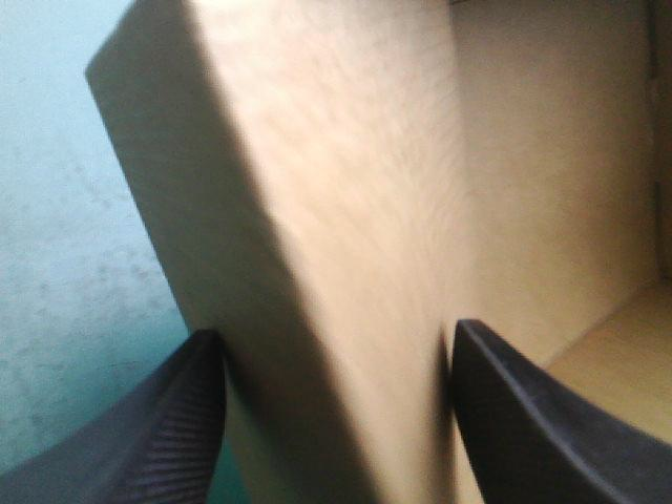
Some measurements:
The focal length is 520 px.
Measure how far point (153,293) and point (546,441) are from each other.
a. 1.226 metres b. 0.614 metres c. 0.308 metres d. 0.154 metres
c
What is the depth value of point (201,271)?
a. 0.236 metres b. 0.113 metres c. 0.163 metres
b
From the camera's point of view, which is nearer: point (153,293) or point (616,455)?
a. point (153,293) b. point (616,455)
b
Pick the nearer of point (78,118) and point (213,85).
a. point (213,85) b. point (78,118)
a
